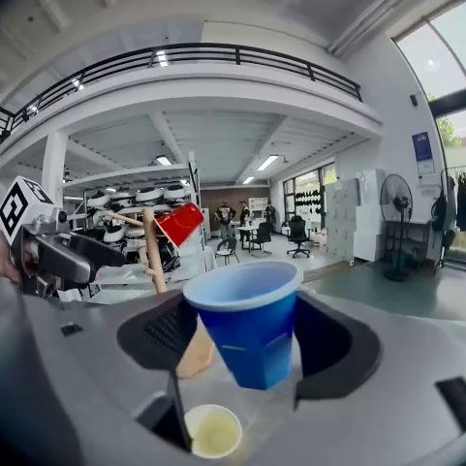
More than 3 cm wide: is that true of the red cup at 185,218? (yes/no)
Yes
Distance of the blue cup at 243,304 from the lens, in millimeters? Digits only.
50
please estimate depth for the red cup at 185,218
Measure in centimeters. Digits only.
25.8
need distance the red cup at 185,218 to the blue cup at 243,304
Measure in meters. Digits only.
0.240
